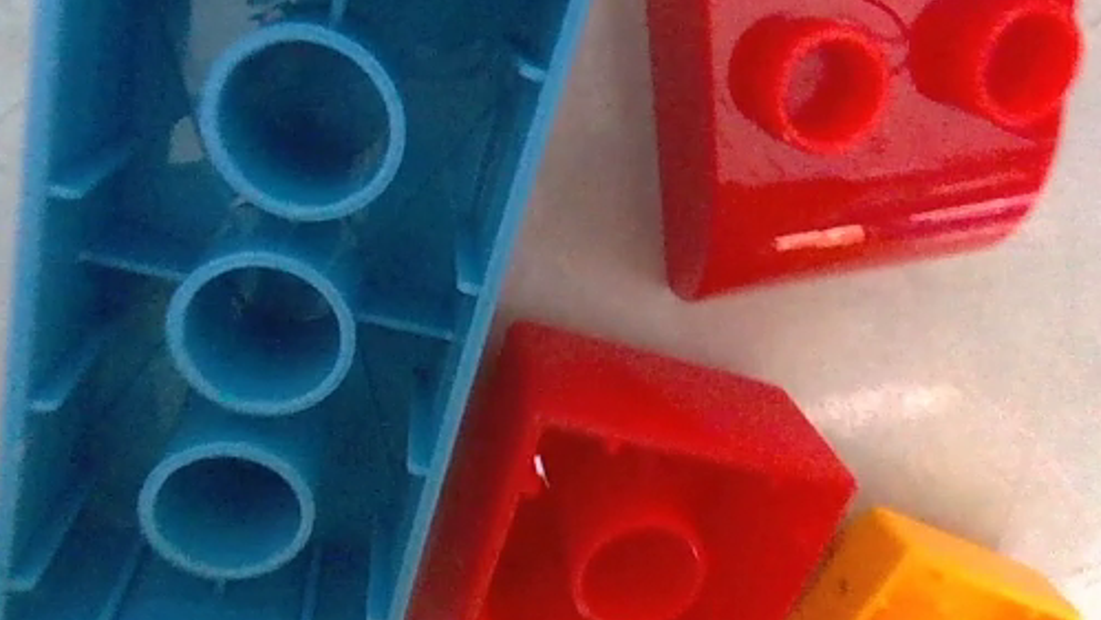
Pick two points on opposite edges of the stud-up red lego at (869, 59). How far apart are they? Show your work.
Physical span ≈ 3.5 cm
Edge pixels: (651, 59), (1080, 59)
Span in the image = 1080 - 651 = 429 px
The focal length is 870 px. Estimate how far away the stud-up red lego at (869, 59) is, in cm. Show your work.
Depth = focal length × physical span / span in the image = 870 × 3.5 / 429 = 7.1 cm
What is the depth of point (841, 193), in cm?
7.2
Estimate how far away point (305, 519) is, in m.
0.072
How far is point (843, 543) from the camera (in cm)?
10.8
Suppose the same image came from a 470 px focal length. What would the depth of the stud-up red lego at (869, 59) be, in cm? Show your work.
Depth = focal length × physical span / span in the image = 470 × 3.5 / 429 = 3.8 cm
